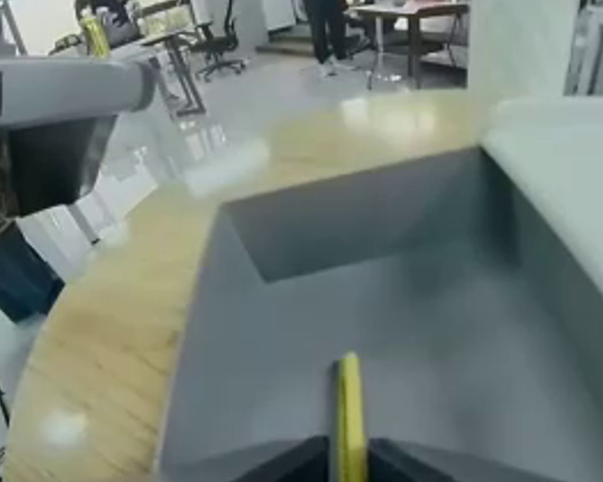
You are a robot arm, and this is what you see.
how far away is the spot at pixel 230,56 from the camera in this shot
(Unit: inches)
191.5
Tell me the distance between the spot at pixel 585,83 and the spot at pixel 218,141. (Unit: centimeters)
263.3
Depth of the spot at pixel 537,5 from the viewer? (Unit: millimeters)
149
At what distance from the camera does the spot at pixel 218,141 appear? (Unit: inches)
110.0
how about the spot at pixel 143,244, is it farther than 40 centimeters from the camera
No
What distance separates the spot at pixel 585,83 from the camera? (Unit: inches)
61.1
